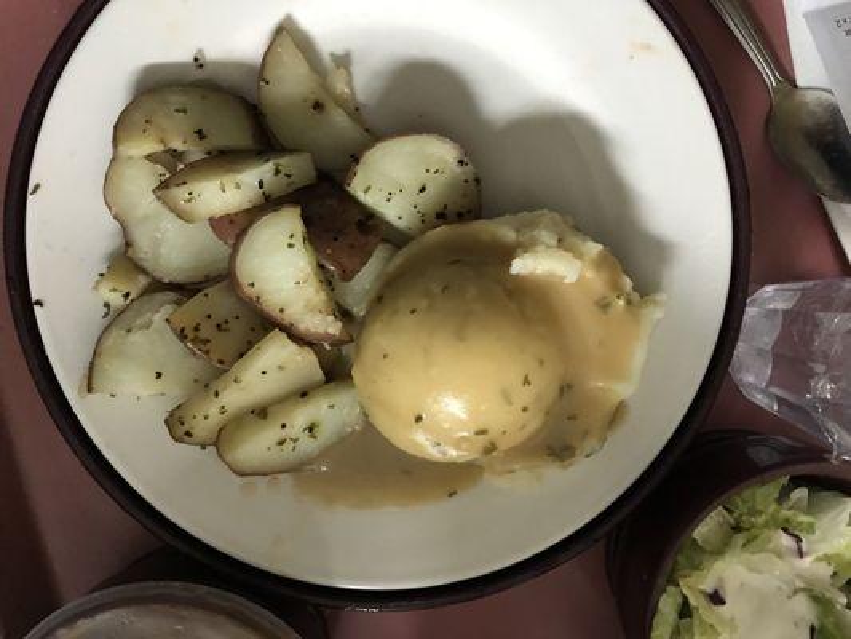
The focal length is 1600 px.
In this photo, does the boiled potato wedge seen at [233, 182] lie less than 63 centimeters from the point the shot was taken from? Yes
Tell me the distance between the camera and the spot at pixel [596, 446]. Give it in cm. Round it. 51
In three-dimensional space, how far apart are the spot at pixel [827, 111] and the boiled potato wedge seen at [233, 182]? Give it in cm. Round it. 20
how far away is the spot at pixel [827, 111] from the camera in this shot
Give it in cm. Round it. 53
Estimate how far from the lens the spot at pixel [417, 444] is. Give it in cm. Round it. 49
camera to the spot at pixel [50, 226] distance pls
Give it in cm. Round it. 51
